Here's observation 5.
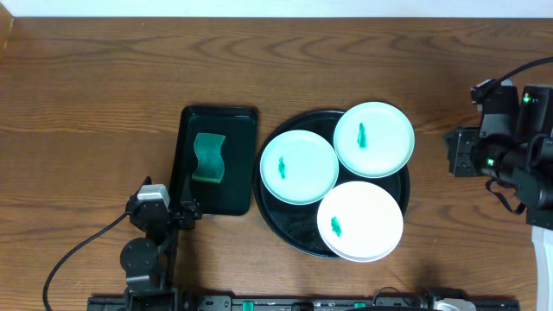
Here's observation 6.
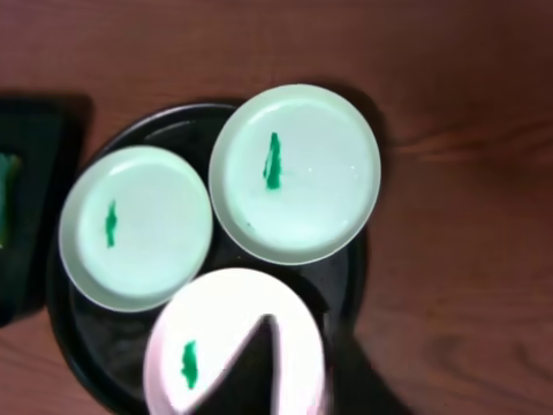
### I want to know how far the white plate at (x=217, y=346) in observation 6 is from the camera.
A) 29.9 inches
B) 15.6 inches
B) 15.6 inches

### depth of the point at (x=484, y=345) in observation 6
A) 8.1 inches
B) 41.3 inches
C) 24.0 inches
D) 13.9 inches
D) 13.9 inches

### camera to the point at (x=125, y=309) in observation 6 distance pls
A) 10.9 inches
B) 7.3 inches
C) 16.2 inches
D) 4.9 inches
C) 16.2 inches

